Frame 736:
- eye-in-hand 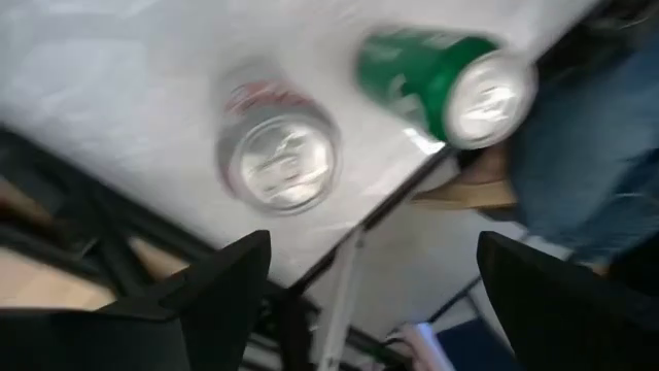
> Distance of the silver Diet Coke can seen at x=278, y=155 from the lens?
16 centimetres
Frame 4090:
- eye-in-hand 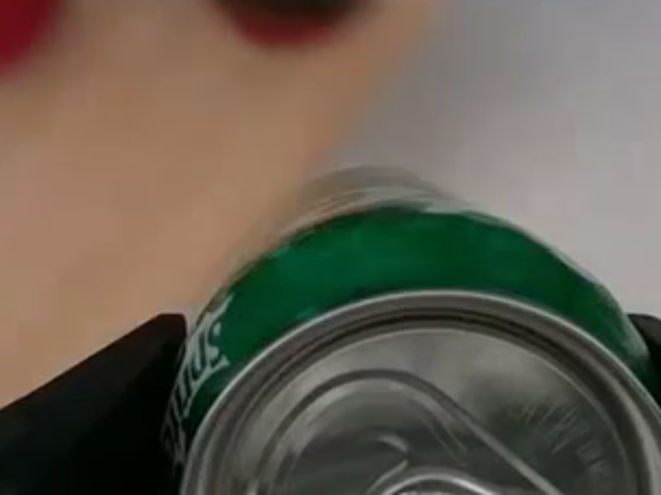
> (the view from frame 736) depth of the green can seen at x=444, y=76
18 centimetres
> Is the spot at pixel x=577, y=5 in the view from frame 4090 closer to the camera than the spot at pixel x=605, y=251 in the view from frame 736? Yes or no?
yes
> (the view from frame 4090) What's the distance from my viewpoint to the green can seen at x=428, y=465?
8 centimetres
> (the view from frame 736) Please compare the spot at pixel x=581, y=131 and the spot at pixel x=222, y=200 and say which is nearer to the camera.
the spot at pixel x=222, y=200
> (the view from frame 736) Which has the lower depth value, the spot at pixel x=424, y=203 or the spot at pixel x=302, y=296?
the spot at pixel x=302, y=296
